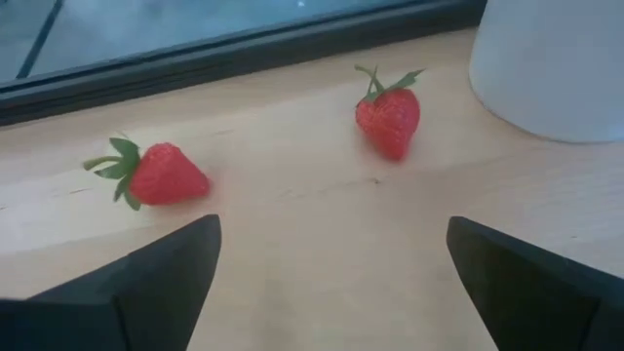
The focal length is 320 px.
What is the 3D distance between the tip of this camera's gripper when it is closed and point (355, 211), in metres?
0.047

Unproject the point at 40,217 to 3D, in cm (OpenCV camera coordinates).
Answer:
(-15.3, 2.4, 17.9)

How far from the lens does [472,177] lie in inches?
6.12

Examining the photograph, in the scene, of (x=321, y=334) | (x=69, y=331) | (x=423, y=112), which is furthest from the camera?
(x=423, y=112)

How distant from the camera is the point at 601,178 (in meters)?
0.146

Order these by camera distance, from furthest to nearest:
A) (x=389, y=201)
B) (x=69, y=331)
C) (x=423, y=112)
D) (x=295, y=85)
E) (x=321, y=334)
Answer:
(x=295, y=85) → (x=423, y=112) → (x=389, y=201) → (x=321, y=334) → (x=69, y=331)

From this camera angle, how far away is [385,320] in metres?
0.129

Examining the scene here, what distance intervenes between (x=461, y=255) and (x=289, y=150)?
0.107 m

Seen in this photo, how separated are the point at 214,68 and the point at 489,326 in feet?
0.665

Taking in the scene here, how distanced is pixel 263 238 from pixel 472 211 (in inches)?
3.89

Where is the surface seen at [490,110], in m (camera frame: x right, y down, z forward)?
(0.096, -0.034, 0.169)

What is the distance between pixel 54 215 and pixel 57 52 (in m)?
2.243

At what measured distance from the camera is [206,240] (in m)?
0.093

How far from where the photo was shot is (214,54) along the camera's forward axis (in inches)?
8.13

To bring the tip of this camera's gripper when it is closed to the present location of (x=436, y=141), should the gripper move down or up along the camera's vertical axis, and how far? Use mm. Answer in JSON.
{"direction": "up", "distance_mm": 36}

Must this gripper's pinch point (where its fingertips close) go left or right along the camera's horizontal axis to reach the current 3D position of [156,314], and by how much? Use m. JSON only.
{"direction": "left", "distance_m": 0.045}

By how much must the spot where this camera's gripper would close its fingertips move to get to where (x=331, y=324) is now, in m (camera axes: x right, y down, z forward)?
(-0.003, 0.043, 0.021)

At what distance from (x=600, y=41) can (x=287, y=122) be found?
141 mm

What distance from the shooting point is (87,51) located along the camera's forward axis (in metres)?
1.792

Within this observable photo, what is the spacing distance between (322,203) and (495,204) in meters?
0.081

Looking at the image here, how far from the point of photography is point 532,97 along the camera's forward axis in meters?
0.144

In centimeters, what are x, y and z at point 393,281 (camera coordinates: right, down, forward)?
(3.5, 4.5, 13.6)

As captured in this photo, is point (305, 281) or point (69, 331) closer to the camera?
point (69, 331)

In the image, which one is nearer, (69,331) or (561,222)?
(69,331)

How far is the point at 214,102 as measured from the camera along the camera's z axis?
207mm

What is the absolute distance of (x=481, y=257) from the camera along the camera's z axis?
0.088 metres

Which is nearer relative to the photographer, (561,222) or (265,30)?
(561,222)
